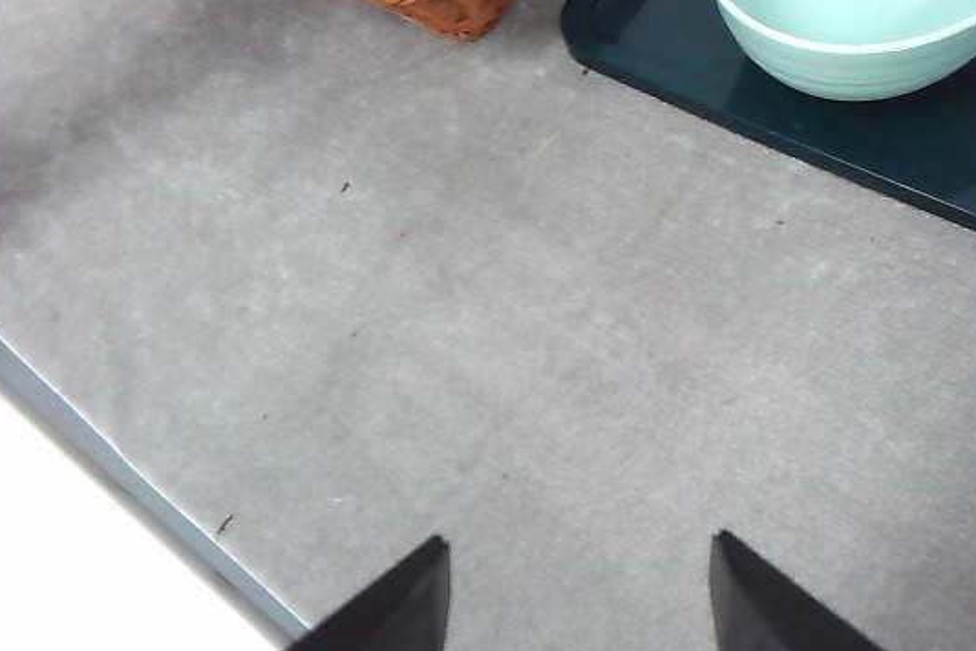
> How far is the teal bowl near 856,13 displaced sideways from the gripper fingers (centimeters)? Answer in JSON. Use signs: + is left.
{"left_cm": -11}
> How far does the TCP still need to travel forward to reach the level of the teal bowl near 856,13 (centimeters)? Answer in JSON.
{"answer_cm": 27}
